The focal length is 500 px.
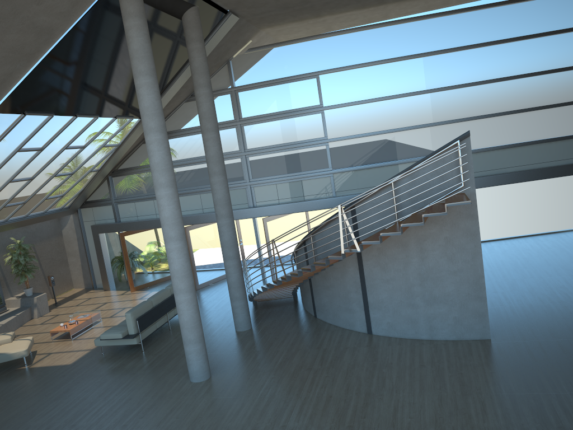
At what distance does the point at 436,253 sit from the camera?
8.69 meters

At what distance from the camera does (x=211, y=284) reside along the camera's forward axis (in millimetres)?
15571

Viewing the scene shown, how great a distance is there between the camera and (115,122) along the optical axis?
12.8 meters

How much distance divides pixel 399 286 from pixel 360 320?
48.0 inches

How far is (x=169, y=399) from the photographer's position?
8.27m

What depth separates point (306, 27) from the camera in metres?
14.1

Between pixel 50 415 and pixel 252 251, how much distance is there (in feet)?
38.9

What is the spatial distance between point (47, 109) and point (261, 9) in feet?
17.4

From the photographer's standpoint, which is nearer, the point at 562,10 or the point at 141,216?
the point at 562,10

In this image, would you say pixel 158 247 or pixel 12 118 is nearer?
pixel 12 118

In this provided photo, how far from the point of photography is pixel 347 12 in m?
13.2

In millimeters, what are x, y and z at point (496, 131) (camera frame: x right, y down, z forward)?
(5689, -2265, 13436)

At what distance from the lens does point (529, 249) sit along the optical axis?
13947 mm

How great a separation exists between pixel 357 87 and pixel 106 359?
9.25 meters

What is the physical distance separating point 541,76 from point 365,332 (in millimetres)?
8579

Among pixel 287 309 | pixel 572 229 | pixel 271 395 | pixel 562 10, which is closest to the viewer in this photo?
pixel 271 395

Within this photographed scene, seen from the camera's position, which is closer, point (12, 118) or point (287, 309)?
point (12, 118)

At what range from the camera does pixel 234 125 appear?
14368 millimetres

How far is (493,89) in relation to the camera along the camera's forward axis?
13.3 meters

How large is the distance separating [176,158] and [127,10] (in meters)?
7.44

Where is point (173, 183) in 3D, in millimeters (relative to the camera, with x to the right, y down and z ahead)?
(-1908, -525, 8395)

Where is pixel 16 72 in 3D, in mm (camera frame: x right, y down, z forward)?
(-4555, -2402, 8371)

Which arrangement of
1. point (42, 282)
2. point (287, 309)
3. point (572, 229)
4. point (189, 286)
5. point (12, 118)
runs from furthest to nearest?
point (42, 282) > point (572, 229) > point (287, 309) > point (12, 118) > point (189, 286)
